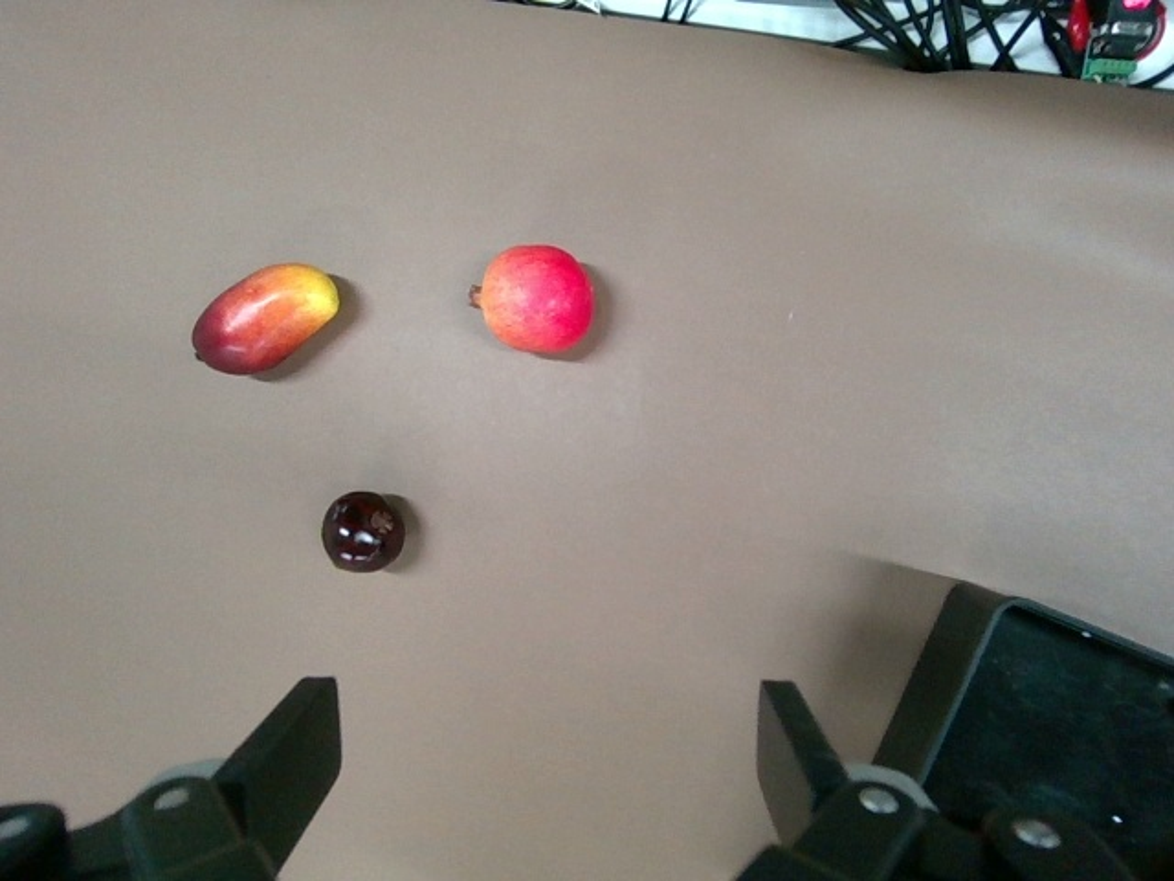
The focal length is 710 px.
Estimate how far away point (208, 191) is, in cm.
59.0
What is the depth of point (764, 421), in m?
0.51
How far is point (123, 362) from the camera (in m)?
0.61
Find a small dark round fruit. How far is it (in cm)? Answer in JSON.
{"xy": [364, 531], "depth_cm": 51.4}
